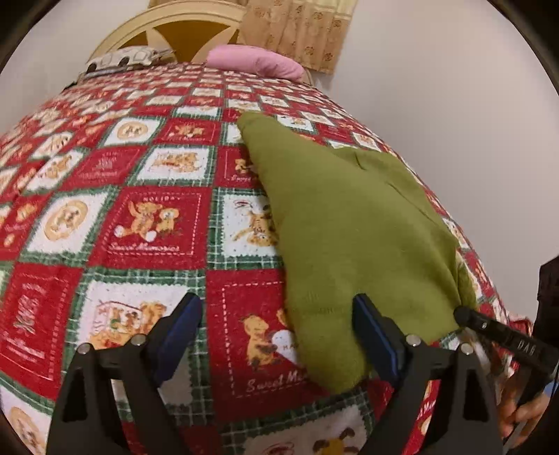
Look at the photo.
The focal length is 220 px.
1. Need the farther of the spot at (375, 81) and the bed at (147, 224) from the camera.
the spot at (375, 81)
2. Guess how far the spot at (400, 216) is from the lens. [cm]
13.3 cm
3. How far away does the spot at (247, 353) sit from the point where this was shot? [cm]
10.3 cm
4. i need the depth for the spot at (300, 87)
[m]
0.844 m
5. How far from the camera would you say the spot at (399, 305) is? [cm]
10.9 cm
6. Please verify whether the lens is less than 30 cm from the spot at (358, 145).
no
